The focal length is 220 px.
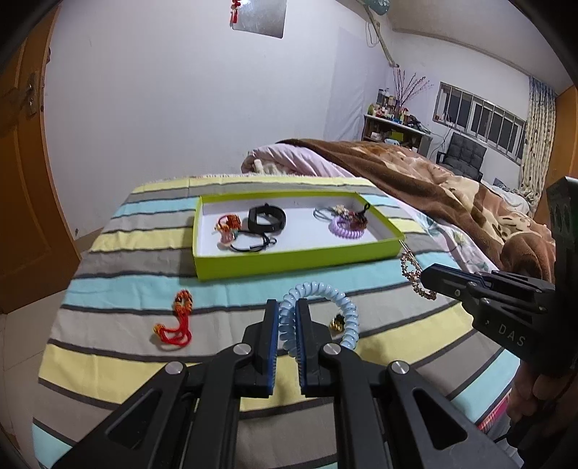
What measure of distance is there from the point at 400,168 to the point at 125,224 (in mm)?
941

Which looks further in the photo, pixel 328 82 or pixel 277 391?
pixel 328 82

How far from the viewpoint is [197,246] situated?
0.765ft

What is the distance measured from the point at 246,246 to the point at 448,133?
2.69 m

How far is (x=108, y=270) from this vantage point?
0.21 metres

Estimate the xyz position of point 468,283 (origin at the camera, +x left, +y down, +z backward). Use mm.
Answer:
(-127, 25, -113)

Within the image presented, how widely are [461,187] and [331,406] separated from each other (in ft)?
3.58

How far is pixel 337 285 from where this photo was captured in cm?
24.6

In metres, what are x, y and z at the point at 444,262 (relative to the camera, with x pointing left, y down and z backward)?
(-0.263, 0.023, -0.299)

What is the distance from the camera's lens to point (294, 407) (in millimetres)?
137

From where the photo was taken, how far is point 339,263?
0.27 meters

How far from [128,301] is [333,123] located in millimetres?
2112

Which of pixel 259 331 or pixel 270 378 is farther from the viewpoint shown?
pixel 259 331

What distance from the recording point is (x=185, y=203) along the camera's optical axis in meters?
0.36

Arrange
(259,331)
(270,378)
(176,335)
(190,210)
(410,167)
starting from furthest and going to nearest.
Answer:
(410,167) > (190,210) > (176,335) > (259,331) > (270,378)

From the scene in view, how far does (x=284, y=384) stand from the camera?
15.3cm

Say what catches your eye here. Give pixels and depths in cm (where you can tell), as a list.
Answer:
- black band [267, 218]
- striped cloth [126, 274]: 21.3 cm
- lime green tray [289, 262]: 24.2 cm
- purple spiral tie [347, 229]
- brown blanket [452, 188]
- light blue spiral hair tie [343, 305]

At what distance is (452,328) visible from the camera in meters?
0.20
